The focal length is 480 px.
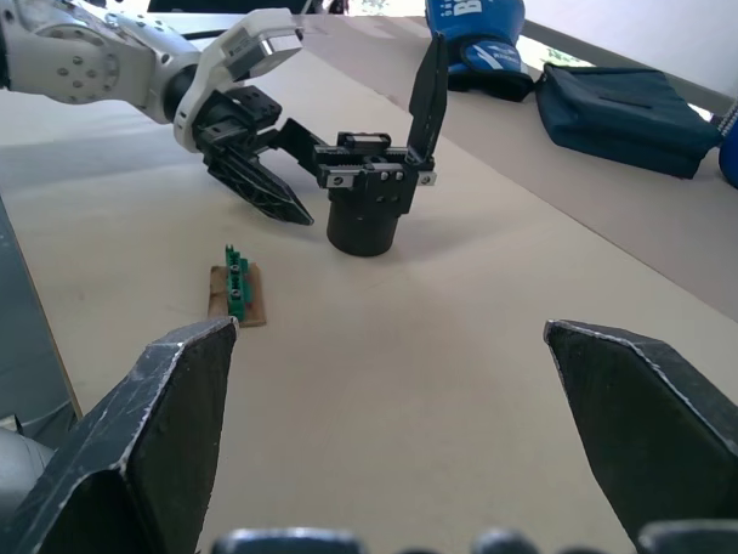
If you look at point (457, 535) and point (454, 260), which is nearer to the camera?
point (457, 535)

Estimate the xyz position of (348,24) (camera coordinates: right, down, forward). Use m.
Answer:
(-0.034, -0.432, 0.810)

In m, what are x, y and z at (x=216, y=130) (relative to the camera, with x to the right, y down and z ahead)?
(-0.100, -0.096, 0.311)

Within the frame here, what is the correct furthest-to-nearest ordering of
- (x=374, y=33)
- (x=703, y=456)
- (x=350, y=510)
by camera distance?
1. (x=374, y=33)
2. (x=350, y=510)
3. (x=703, y=456)

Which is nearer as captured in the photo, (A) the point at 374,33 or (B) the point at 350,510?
(B) the point at 350,510

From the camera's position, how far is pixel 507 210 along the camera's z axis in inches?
15.94

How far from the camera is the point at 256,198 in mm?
321

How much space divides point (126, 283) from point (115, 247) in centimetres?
3.4

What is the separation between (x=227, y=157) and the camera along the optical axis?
31.3cm

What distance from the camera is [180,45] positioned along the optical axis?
32.8 centimetres

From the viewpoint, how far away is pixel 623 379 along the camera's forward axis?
78mm

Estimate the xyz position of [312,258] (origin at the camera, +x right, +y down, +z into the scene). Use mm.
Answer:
(-36, -12, 305)

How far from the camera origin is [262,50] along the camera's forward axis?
0.279m

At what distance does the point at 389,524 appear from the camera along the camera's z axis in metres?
0.186

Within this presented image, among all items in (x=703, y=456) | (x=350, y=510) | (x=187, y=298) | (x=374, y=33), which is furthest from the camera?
(x=374, y=33)

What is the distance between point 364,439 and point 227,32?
9.76 inches

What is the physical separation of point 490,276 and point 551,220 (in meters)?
0.117

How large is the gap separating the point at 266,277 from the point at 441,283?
112mm

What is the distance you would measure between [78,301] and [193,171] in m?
0.145

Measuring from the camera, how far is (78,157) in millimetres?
345

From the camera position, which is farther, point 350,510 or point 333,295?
point 333,295

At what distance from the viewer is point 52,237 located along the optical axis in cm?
27.8

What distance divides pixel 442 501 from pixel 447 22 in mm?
697
